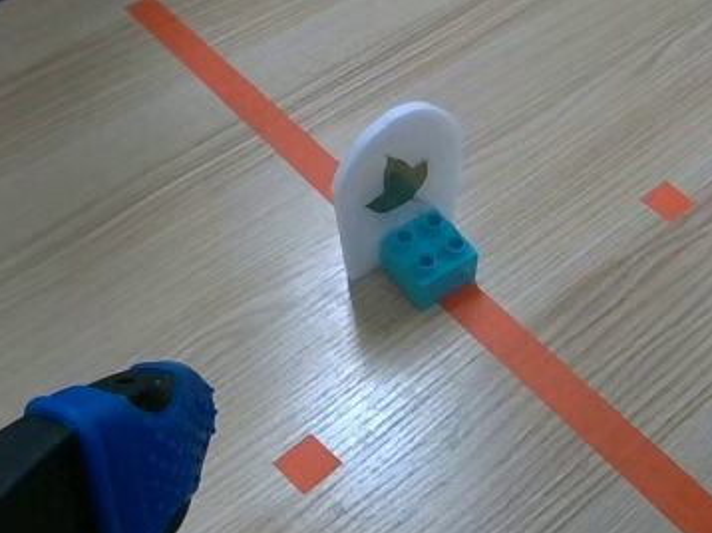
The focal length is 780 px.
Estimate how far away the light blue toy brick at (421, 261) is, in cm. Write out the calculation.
Real size ≈ 3.6 cm
Endpoints: (393, 278), (462, 238)
Apparent size = √((462 - 393)² + (278 - 238)²) = 80 px
Distance from the camera = focal length × real size / apparent size = 780 × 3.6 / 80 = 35.1 cm
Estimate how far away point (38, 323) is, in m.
0.36
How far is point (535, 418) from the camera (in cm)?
32.5
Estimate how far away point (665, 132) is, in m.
0.41
